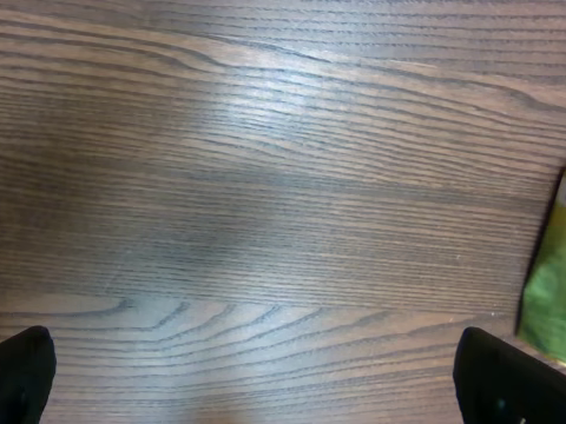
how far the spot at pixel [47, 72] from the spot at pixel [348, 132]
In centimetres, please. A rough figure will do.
18 cm.

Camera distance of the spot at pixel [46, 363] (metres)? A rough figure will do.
0.09 m.

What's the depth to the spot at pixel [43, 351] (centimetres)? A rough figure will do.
9 cm.

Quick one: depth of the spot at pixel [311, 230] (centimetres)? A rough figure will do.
25 cm.

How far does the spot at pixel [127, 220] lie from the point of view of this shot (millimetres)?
229 mm.

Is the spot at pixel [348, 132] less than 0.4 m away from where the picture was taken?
Yes.

